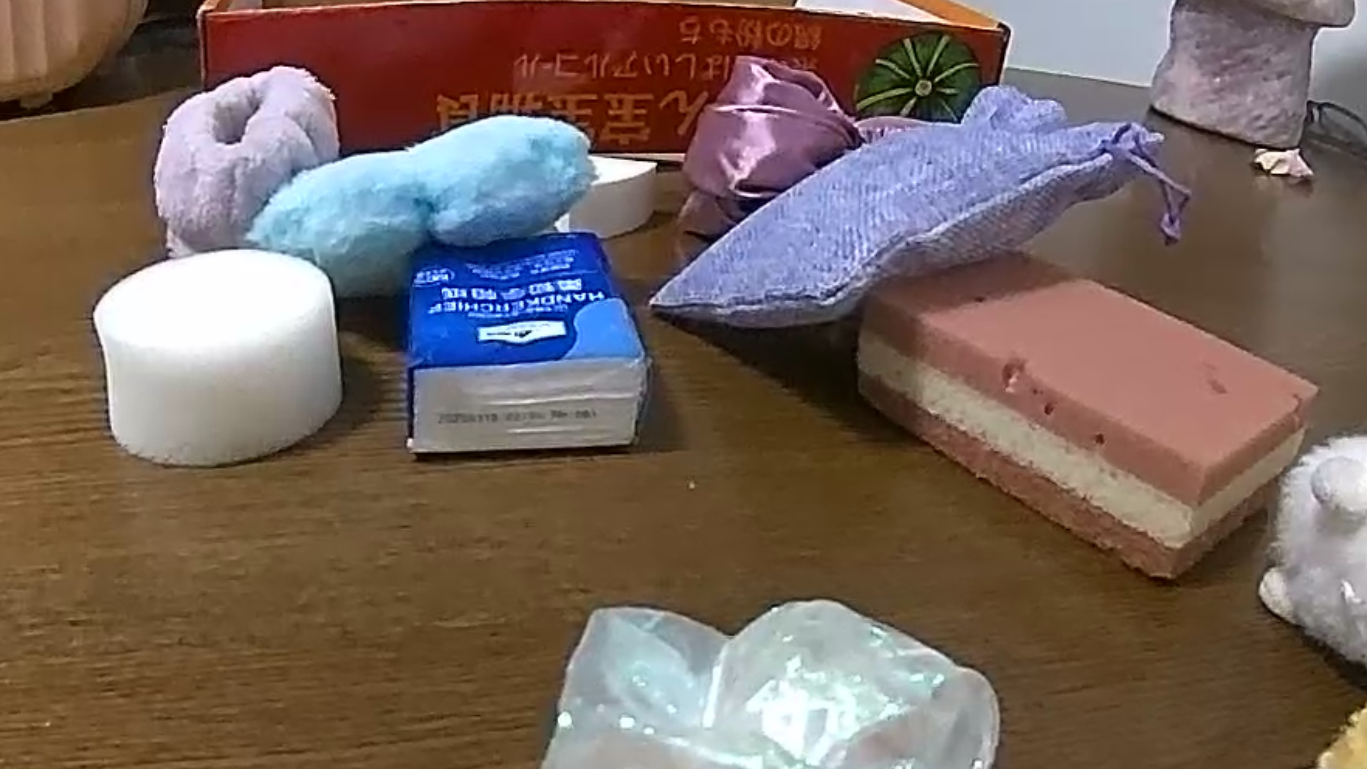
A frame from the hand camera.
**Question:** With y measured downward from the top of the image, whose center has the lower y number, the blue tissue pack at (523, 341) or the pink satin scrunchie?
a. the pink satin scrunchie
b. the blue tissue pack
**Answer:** a. the pink satin scrunchie

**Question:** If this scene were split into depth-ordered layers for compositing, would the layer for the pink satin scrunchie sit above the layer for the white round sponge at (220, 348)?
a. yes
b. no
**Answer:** b. no

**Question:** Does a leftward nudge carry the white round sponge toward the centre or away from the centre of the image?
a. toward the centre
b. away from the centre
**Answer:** b. away from the centre

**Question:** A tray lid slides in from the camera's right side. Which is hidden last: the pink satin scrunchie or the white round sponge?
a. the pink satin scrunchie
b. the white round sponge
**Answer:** b. the white round sponge

